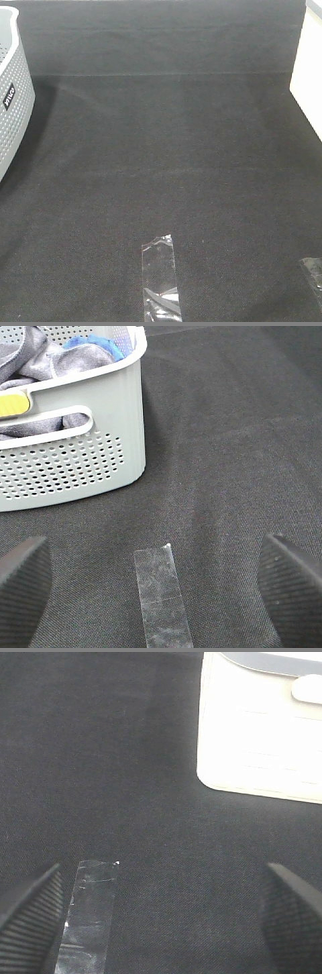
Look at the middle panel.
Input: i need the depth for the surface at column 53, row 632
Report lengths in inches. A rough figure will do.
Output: Roughly 14in from the viewpoint.
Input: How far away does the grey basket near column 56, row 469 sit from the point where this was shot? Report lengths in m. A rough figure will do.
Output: Estimated at 0.38m.
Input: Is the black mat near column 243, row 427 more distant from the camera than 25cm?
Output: yes
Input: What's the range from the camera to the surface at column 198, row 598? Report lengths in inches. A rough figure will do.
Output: Roughly 14in from the viewpoint.
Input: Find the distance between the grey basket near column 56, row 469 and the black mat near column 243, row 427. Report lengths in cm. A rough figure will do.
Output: Close to 30cm.
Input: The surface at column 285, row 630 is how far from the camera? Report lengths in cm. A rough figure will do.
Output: Around 10cm.
